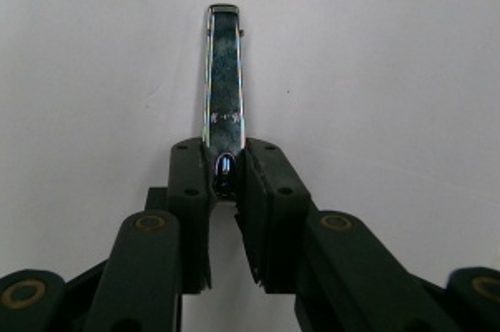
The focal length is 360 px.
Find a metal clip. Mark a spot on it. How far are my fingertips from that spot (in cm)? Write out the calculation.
Where the fingertips would meet: pixel (233, 177), depth ≈ 11.2 cm
Metal clip: pixel (223, 122), depth ≈ 9.5 cm
Ahead = object depth − fingertip depth = 9.5 − 11.2 = -1.7 cm
Right of the fingertips ≈ -0.4 cm
Down from the fingertips ≈ -1.5 cm
Straight-line distance = √(ahead² + right² + down²) = √((-1.7)² + (-0.4)² + (-1.5)²) = 2.3 cm
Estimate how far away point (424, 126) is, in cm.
11.1
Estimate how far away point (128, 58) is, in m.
0.106
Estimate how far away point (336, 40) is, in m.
0.107
